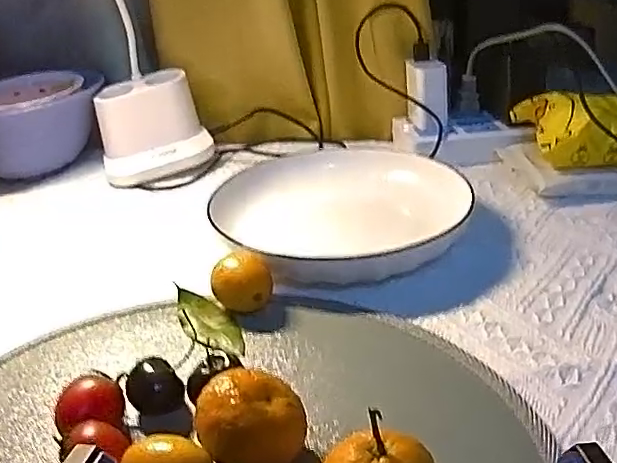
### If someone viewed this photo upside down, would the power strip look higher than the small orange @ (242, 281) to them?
no

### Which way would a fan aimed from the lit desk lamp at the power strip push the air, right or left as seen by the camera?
right

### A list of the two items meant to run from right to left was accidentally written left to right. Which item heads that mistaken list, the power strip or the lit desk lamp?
the lit desk lamp

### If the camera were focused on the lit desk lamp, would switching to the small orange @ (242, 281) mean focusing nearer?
yes

